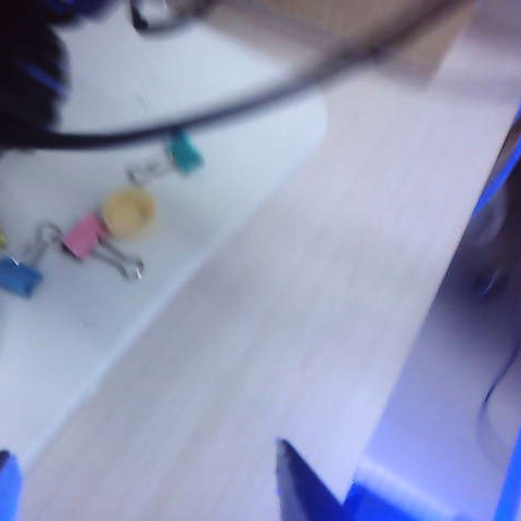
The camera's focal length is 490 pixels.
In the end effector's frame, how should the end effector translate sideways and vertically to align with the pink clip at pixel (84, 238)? 58 mm to the left; 50 mm down
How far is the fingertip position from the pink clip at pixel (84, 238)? about 211 mm
